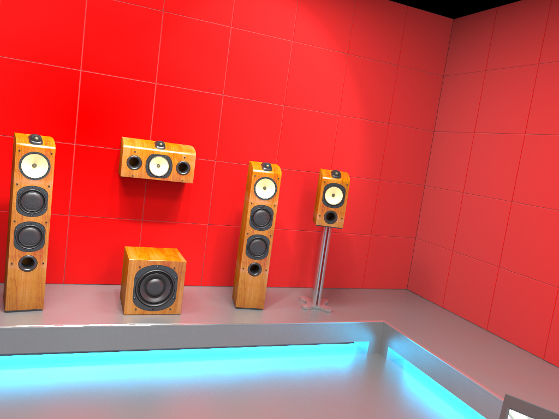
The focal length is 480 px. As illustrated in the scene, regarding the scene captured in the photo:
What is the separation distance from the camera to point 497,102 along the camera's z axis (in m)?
3.78

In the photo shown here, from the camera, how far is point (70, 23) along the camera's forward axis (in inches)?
126

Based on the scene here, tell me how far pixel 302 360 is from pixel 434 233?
5.84ft

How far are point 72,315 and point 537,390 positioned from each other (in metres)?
2.76

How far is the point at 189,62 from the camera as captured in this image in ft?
11.6

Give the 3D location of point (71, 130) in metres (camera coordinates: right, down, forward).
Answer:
(-1.42, -0.54, 3.31)

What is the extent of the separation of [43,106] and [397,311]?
3.00 metres

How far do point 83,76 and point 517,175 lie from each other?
3.16 meters

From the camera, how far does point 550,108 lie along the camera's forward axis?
3.34 meters

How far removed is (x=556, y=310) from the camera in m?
3.19

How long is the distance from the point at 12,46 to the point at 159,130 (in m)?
1.05

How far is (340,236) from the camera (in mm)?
4245

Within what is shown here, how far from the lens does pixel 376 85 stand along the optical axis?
4.13m

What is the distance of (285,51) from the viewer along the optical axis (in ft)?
12.4

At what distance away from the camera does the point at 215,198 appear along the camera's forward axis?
3.77 meters

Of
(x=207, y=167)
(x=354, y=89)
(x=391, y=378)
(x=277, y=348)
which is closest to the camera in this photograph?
(x=391, y=378)

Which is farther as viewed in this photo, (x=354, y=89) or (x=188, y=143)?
(x=354, y=89)

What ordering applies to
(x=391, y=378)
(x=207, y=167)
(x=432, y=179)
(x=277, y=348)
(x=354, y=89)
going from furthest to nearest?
(x=432, y=179), (x=354, y=89), (x=207, y=167), (x=277, y=348), (x=391, y=378)

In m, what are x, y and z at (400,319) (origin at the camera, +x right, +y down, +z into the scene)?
(0.92, 0.84, 3.68)

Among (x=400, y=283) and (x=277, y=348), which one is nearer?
(x=277, y=348)

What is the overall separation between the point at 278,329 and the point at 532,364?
166cm

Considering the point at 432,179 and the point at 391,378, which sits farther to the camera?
the point at 432,179

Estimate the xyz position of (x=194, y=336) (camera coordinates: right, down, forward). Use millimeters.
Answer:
(-535, 803, 3050)
